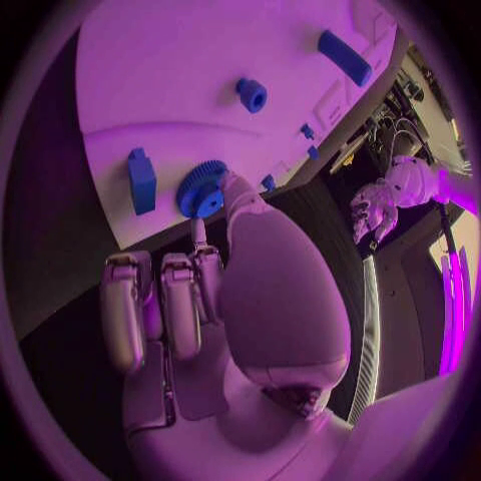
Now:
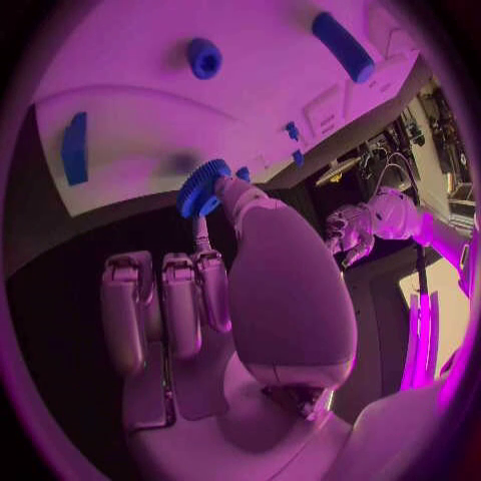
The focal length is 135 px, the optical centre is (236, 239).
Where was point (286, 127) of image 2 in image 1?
[301, 130]
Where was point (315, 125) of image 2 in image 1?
[325, 120]
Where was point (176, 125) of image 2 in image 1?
[217, 151]
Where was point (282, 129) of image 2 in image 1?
[298, 133]
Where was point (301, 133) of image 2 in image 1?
[314, 131]
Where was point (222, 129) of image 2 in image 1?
[252, 146]
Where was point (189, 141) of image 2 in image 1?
[227, 163]
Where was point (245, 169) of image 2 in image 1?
[269, 177]
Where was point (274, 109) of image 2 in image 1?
[291, 118]
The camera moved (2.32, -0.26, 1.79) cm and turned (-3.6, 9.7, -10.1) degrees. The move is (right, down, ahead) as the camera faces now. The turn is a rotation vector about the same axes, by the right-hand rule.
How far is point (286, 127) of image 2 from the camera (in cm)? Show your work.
Match in image 1: (301, 130)
Lens distortion: too large to triangulate
Estimated depth: about 15.0 cm
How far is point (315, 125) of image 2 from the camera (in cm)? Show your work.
Match in image 1: (325, 120)
Lens distortion: too large to triangulate
Estimated depth: about 15.6 cm
